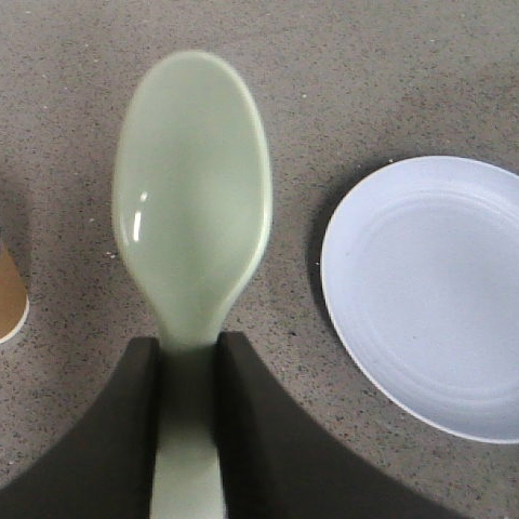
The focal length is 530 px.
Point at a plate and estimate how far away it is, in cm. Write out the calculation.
Location: (433, 245)
Endpoints: (431, 157), (431, 424)
Size in pixels = 424 - 157 = 267 px
True size ≈ 21.4 cm
Depth = focal length × true size / size in pixels = 530 × 21.4 / 267 = 42.5 cm
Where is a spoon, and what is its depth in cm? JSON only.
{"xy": [193, 172], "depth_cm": 12.3}
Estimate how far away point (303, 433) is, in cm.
7.7
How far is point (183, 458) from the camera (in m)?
0.11
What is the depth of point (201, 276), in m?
0.12
